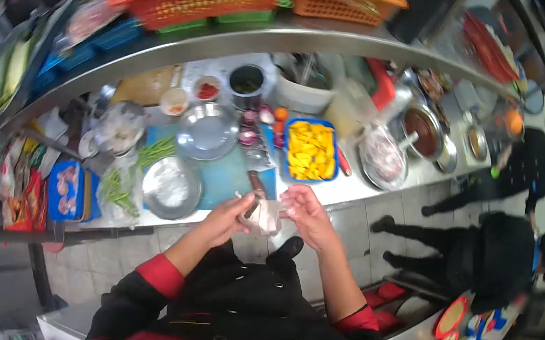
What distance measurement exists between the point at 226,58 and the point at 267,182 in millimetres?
524

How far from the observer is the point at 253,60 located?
0.75 meters

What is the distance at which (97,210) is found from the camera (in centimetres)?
56.4

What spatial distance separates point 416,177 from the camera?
75.2 centimetres

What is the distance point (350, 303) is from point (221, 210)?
0.34m

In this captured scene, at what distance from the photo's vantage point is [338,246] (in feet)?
1.32

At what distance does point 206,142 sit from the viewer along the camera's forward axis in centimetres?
65.4

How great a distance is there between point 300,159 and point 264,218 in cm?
32.4

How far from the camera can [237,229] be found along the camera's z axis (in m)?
0.47

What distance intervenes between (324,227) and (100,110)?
0.98 meters

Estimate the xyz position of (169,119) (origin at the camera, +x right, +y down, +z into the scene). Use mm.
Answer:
(-374, -187, 700)

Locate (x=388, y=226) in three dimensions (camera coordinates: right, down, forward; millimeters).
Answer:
(919, 435, 1460)

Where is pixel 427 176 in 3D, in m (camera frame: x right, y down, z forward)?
(0.693, 0.024, 0.768)

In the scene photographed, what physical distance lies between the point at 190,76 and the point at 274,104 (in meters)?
0.35

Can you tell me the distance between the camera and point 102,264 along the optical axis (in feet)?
4.12

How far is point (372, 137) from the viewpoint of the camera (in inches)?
25.92

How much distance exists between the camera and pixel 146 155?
0.64m

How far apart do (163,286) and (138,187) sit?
426 mm
